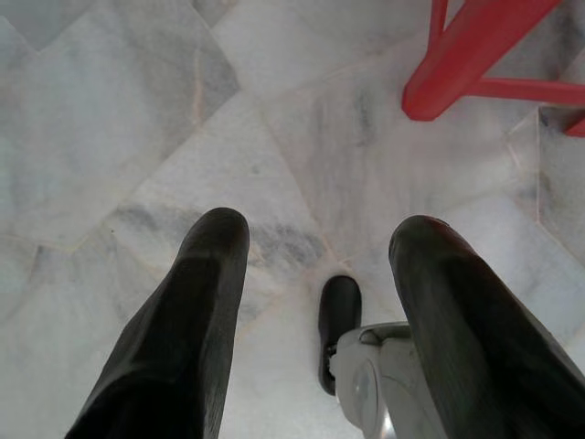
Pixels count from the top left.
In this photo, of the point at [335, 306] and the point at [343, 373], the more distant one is the point at [335, 306].
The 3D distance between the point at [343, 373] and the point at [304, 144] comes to 42.4 centimeters.
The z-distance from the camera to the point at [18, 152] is 71.1 centimeters.
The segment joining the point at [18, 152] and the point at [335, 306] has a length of 66.8 centimeters.
